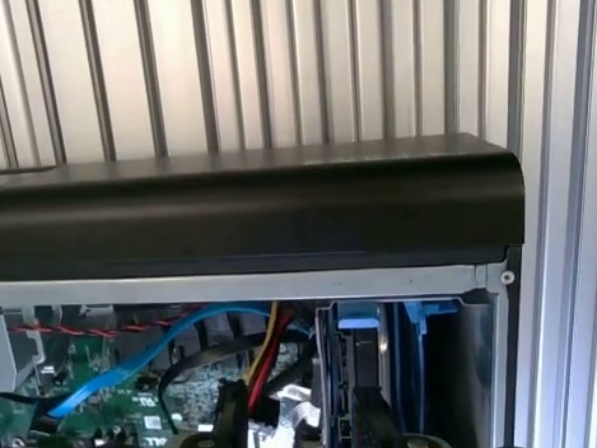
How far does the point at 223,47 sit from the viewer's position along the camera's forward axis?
337 millimetres

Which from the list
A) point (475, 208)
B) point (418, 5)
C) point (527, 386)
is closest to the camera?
point (475, 208)

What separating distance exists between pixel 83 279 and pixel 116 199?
3.7cm

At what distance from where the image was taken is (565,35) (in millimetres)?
324

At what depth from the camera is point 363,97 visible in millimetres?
341

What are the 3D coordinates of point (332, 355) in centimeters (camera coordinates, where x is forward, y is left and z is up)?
(22.4, -1.5, -5.8)

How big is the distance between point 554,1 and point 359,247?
240mm

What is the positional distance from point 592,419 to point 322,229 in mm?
335

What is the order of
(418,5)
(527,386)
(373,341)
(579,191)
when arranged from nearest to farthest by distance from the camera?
(373,341) < (418,5) < (579,191) < (527,386)

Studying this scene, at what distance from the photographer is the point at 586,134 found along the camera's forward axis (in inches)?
13.42

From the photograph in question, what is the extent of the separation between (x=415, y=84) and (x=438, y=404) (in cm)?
20.0

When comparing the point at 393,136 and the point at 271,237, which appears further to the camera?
the point at 393,136

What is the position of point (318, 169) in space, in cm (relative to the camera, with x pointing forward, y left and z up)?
(19.0, -0.7, 2.0)

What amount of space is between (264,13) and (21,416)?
1.241 feet

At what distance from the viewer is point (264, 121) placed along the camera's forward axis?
34.9cm

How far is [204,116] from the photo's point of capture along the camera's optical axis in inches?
13.82

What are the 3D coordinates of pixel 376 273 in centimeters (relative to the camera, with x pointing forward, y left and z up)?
(19.1, -2.9, -1.8)

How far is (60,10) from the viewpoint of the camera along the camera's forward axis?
0.336 metres

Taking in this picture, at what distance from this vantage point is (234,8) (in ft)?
1.081

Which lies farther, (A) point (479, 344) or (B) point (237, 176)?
(A) point (479, 344)

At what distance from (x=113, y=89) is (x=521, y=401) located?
1.264 feet

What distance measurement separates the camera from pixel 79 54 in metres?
0.344

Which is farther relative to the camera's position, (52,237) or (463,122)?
(463,122)
